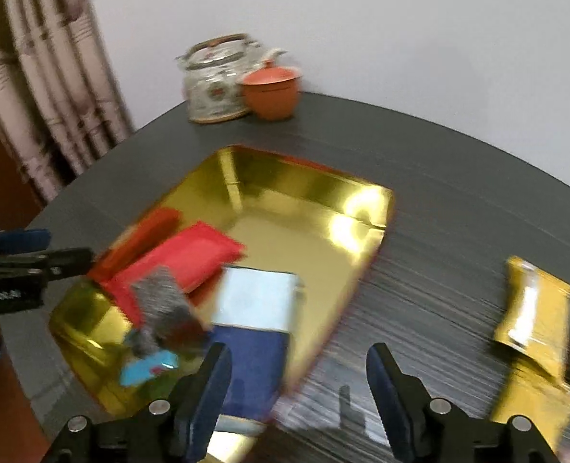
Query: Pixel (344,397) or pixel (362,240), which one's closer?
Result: pixel (344,397)
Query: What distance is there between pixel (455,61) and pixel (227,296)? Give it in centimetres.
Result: 42.0 centimeters
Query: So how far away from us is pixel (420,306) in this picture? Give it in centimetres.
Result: 20.2 centimeters
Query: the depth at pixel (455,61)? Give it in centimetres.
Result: 31.7 centimeters
